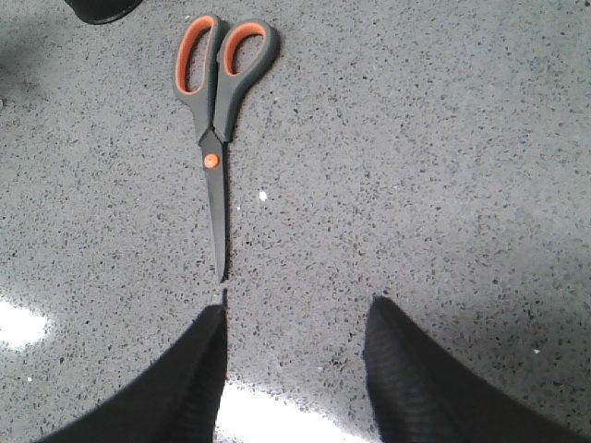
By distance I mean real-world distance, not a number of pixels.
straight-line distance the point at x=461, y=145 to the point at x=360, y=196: 6.4 cm
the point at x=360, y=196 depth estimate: 26.9 cm
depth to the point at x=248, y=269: 27.4 cm
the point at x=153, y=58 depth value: 35.5 cm
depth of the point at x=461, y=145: 26.2 cm
